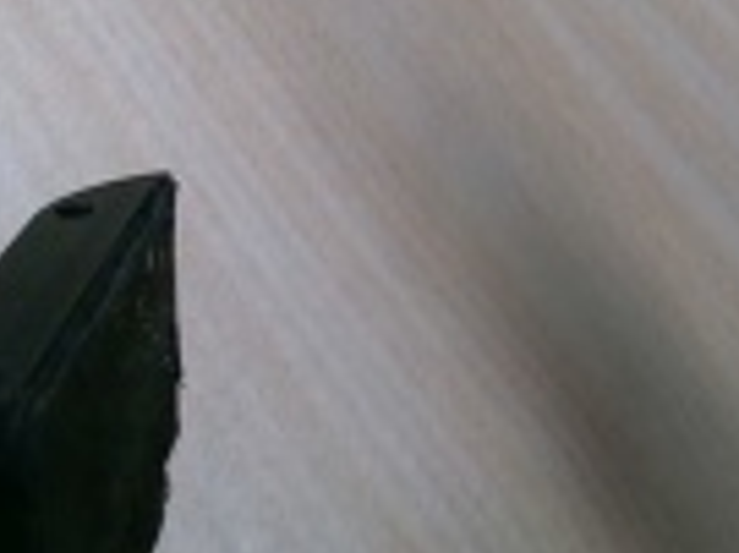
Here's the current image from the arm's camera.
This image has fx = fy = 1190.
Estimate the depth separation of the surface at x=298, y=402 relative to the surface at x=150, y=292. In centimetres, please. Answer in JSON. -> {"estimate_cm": 6.4}
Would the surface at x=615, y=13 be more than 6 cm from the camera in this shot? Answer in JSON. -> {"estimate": true}
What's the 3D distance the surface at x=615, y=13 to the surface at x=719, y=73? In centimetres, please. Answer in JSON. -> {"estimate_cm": 1.5}
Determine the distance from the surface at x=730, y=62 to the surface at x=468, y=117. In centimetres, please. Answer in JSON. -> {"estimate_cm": 3.3}
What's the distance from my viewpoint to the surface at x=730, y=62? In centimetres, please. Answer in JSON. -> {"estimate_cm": 14.5}
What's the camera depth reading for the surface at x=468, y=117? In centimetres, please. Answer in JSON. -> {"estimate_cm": 15.1}
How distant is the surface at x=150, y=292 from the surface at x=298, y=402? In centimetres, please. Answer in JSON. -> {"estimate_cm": 6.6}
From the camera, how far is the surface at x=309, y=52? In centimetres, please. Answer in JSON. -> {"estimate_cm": 15.3}
